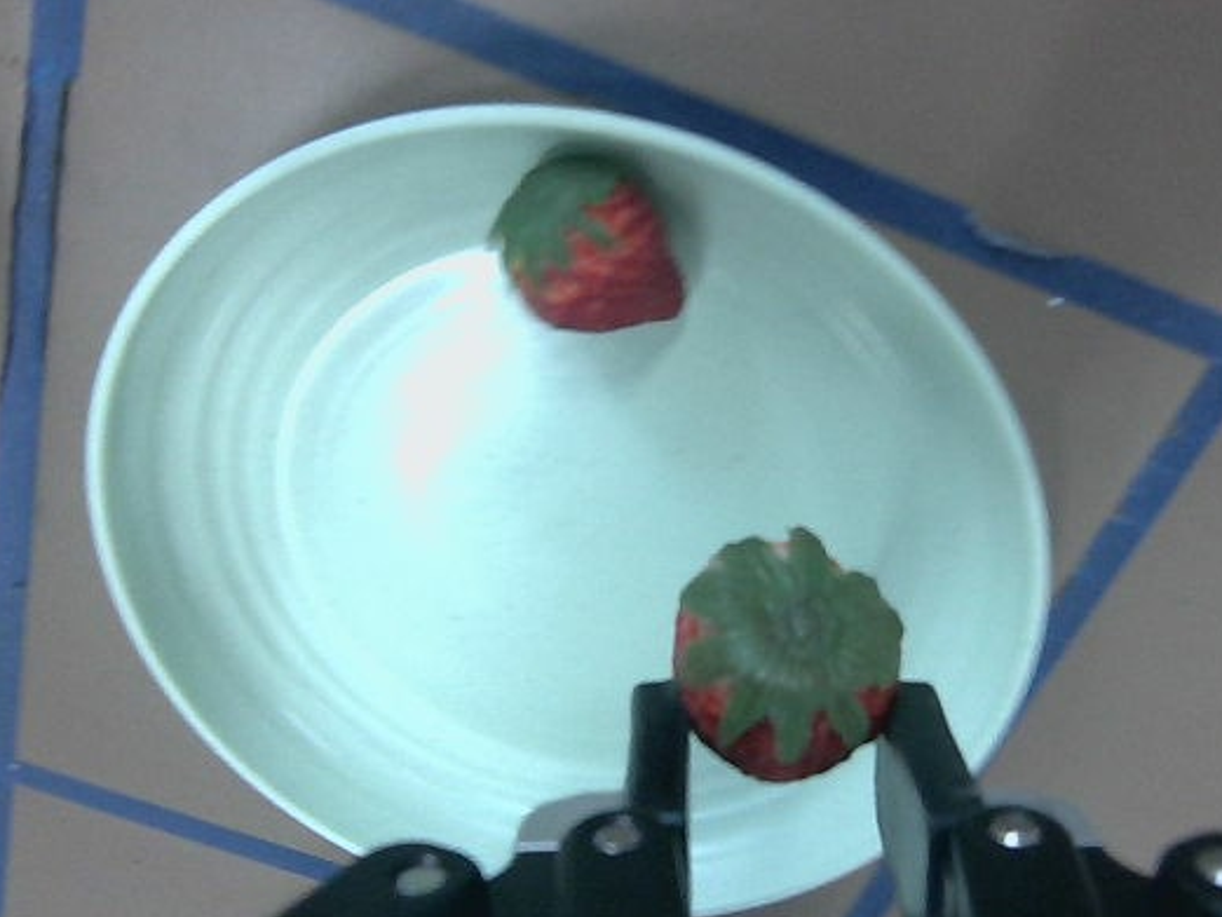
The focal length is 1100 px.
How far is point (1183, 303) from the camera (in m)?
0.219
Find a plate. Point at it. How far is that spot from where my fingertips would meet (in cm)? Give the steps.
Where the fingertips would meet: pixel (788, 748), depth ≈ 15.9 cm
Plate: pixel (294, 533), depth ≈ 24.9 cm
Forward = object depth - fingertip depth = 24.9 - 15.9 = 9.0 cm
Right of the fingertips ≈ -10.5 cm
Down from the fingertips ≈ -2.7 cm
Total distance = √(forward² + right² + down²) = √(9.0² + (-10.5)² + (-2.7)²) = 14.1 cm
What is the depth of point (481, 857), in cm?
28.0
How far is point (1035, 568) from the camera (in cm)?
22.1
